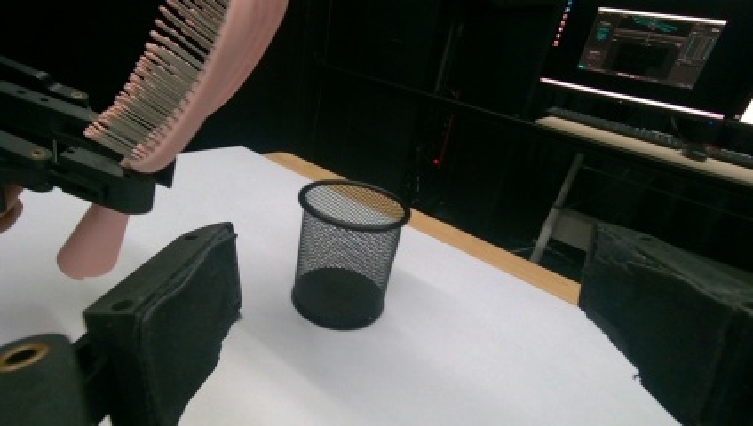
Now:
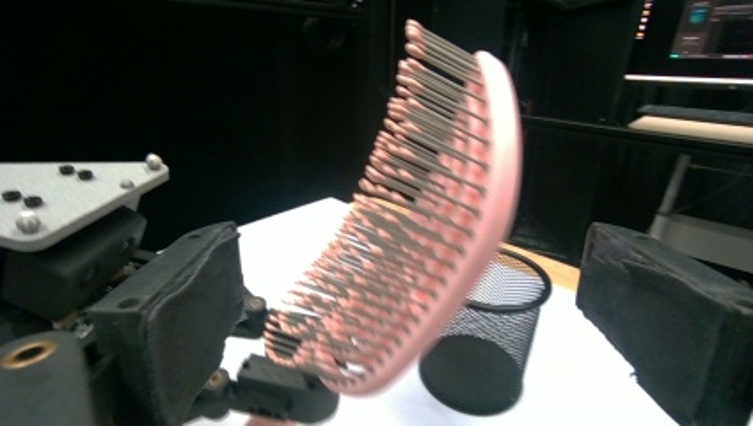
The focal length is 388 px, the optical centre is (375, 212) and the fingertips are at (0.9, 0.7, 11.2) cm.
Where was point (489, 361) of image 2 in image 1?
[355, 287]
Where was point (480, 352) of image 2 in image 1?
[350, 282]
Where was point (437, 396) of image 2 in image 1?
[303, 313]
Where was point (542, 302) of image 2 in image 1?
[402, 225]
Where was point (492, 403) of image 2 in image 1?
[353, 321]
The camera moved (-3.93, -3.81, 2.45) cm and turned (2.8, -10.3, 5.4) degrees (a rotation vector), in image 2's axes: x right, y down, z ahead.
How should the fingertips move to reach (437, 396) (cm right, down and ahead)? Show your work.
Same point in image 1: (303, 313)
Lens distortion: small
With the camera's turn undone = (303, 313) rotated by (-2.8, 10.3, -5.4) degrees = (384, 335)
Disparity in y = 335 − 396 = -61 px
Pixels from centre = 335 − 212 = 123 px
Depth = (focal length × move down − pixels from centre × move ahead) / disparity = (388 × (-3.81) − 123 × 2.45) / (-61) = (-1478.28 − 301.35) / (-61) = -1779.63 / (-61) = 29.2 cm
Right of the camera ≈ 4.7 cm
Down from the camera ≈ 14.0 cm
Offset = (right, down, depth) − fingertips = (4.7, 14.0, 29.2) − (0.9, 0.7, 11.2) = (3.8, 13.3, 18.0) cm
Between the fingers? no
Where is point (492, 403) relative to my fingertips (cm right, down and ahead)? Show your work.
Same point in image 1: (353, 321)
Lens distortion: small
With the camera's turn undone = (353, 321) rotated by (-2.8, 10.3, -5.4) degrees = (435, 341)
Disparity in y = 341 − 403 = -62 px
Pixels from centre = 341 − 212 = 129 px
Depth = (focal length × move down − pixels from centre × move ahead) / disparity = (388 × (-3.81) − 129 × 2.45) / (-62) = (-1478.28 − 316.05) / (-62) = -1794.33 / (-62) = 28.9 cm
Right of the camera ≈ 8.9 cm
Down from the camera ≈ 14.4 cm
Offset = (right, down, depth) − fingertips = (8.9, 14.4, 28.9) − (0.9, 0.7, 11.2) = (8.0, 13.7, 17.7) cm
Between the fingers? no
